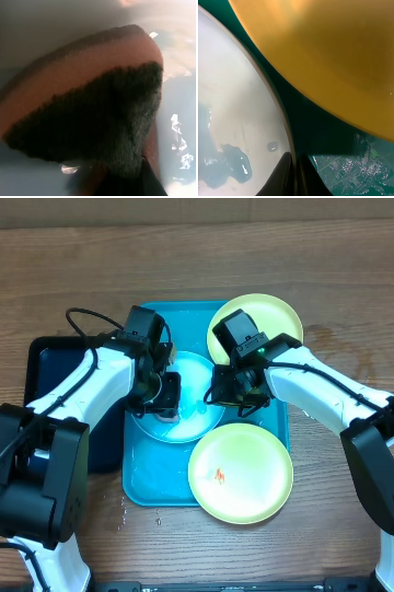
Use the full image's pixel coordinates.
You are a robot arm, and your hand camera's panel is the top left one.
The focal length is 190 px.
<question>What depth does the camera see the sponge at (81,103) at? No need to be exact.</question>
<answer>Roughly 7 cm from the viewpoint.</answer>
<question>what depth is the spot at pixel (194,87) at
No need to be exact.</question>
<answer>It's about 8 cm away.</answer>
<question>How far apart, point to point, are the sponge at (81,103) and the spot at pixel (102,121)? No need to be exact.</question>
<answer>About 1 cm.</answer>
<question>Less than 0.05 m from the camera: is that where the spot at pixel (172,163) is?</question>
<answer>nope</answer>
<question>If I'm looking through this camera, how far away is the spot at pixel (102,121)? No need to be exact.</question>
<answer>8 cm or so.</answer>
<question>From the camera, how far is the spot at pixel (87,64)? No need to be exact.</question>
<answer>Roughly 7 cm from the viewpoint.</answer>
